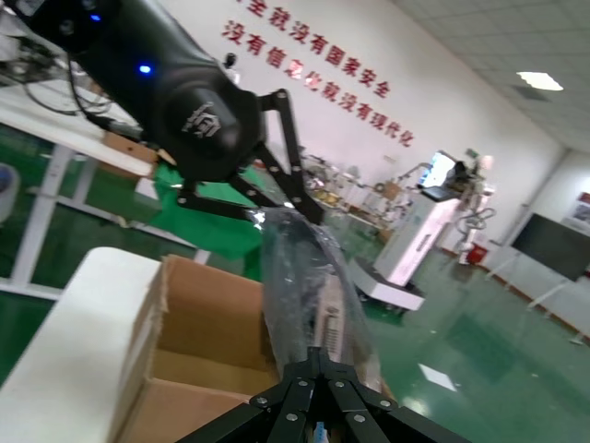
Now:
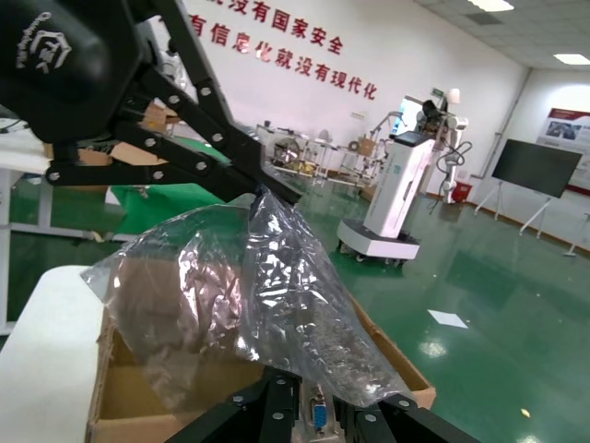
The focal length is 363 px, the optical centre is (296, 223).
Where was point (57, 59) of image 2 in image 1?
[209, 131]
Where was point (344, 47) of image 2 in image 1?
[390, 92]
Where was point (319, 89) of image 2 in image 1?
[357, 127]
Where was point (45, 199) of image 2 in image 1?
[84, 177]
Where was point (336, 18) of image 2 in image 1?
[390, 64]
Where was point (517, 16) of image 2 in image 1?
[564, 97]
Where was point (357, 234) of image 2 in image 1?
[365, 274]
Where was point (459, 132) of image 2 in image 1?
[484, 197]
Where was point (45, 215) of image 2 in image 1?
[81, 192]
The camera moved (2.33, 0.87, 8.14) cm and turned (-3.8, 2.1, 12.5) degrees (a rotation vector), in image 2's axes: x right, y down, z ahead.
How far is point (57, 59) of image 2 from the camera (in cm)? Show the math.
Same point in image 1: (209, 131)
Lens distortion: small
Corrected for the turn = (209, 131) rotated by (3.8, -2.1, -12.5) degrees = (172, 127)
Disparity in x = 172 - 57 = 115 px
Pixels from centre = 172 - 296 = -124 px
Depth = (focal length * move right - pixels from centre * move ahead) / disparity = (363 * 2.33 - (-124) * 8.14) / 115 = (845.79 - (-1009.36)) / 115 = 1855.15 / 115 = 16.1 cm
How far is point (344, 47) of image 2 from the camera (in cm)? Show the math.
Same point in image 1: (390, 92)
Lens distortion: small
Corrected for the turn = (390, 92) rotated by (3.8, -2.1, -12.5) degrees = (345, 49)
Disparity in y = 49 - 47 = 2 px, too small to triangulate
Estimated depth ≈ 558.6 cm
